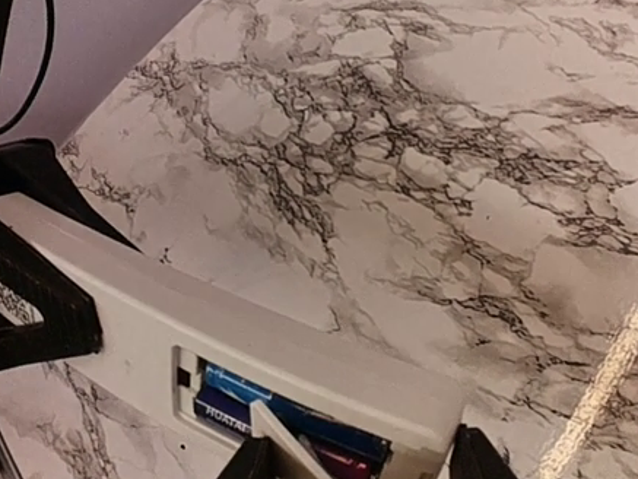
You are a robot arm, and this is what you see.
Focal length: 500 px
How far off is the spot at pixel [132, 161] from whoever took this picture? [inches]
17.5 in
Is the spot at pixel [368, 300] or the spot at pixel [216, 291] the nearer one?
the spot at pixel [216, 291]
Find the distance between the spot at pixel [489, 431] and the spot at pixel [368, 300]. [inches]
4.1 in
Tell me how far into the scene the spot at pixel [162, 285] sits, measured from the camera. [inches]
4.4 in
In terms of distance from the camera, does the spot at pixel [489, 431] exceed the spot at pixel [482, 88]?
no
